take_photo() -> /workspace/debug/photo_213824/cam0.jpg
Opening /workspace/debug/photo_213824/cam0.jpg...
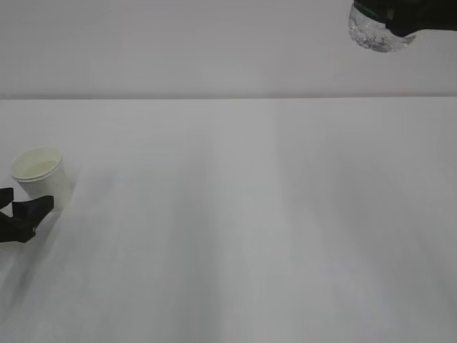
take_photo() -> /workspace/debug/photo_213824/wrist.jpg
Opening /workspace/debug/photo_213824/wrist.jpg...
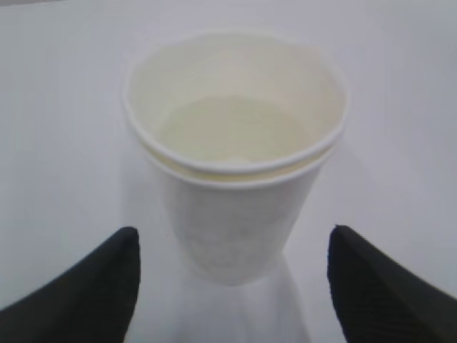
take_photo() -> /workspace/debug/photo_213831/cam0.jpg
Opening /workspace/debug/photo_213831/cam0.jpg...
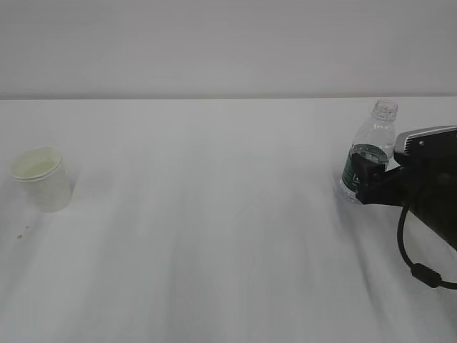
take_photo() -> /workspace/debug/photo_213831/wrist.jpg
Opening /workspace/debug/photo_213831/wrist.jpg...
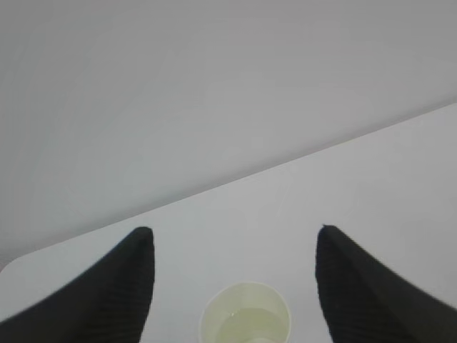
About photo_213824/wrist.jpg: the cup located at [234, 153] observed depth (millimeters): 171
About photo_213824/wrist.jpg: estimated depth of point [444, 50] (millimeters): 313
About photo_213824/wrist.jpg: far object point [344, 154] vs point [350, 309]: point [344, 154]
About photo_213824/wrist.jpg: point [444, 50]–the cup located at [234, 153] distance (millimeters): 253
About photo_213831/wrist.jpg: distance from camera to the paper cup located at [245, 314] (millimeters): 310
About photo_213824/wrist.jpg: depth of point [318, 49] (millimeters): 313
